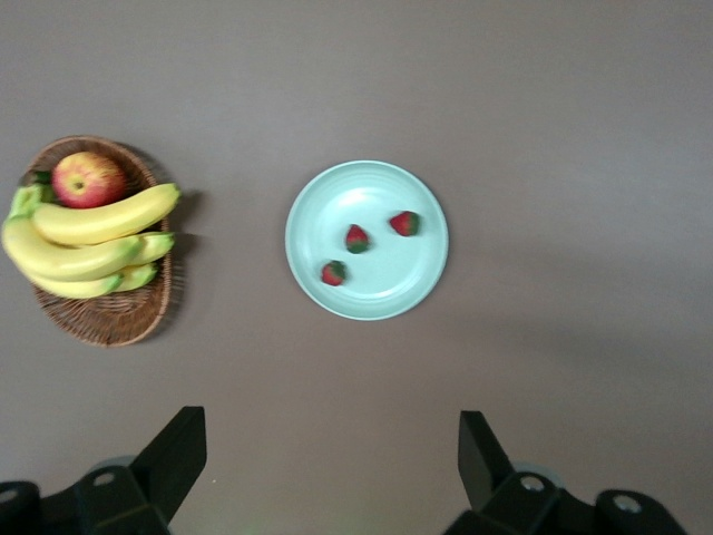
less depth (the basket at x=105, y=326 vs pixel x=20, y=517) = pixel x=20, y=517
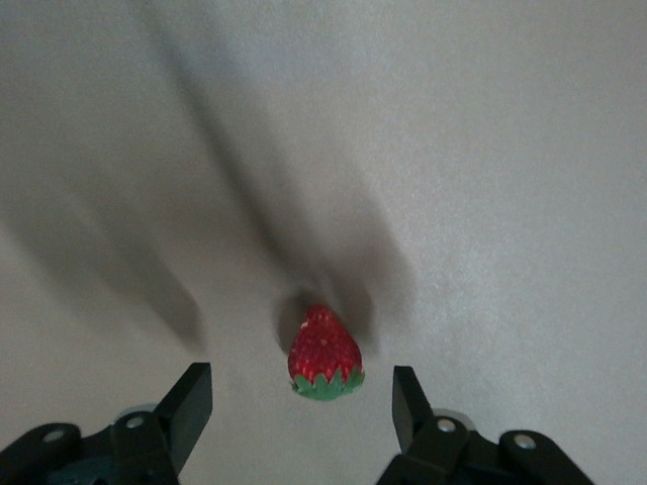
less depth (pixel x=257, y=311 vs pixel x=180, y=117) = pixel x=180, y=117
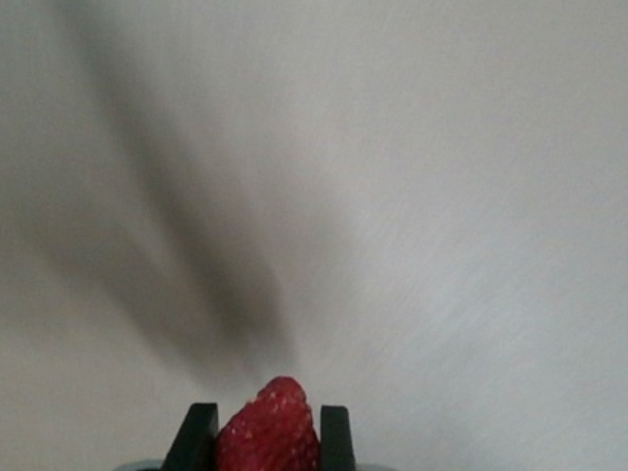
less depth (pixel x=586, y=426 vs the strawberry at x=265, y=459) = the strawberry at x=265, y=459
